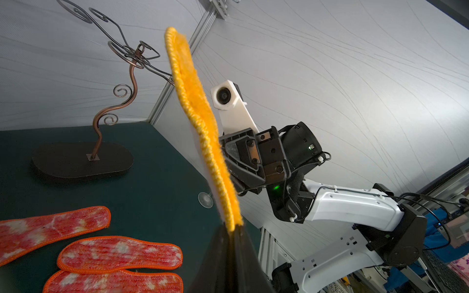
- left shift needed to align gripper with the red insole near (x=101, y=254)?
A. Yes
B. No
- A.
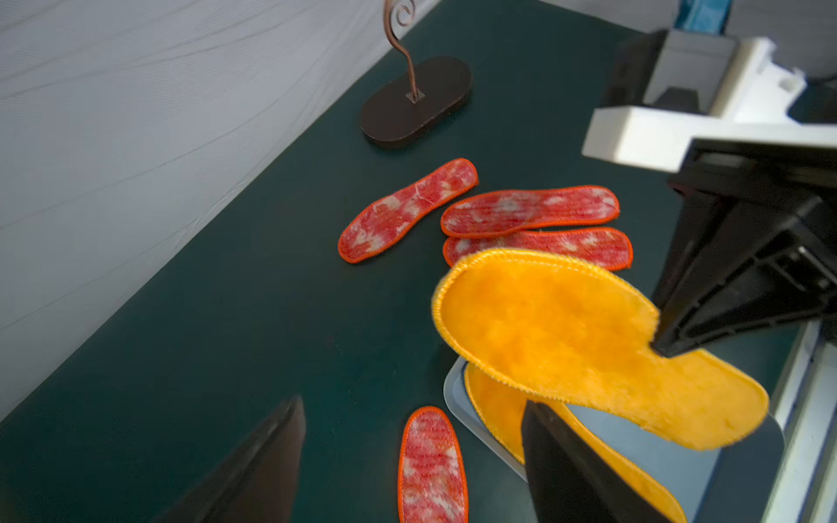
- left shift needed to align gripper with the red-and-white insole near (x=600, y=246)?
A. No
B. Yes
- A.
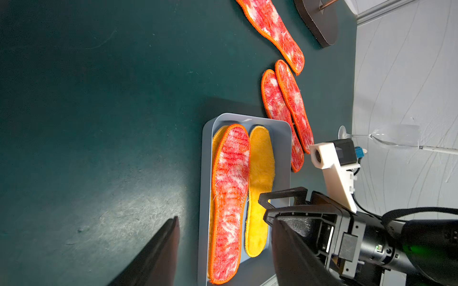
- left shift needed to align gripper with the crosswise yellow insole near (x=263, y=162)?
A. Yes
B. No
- B.
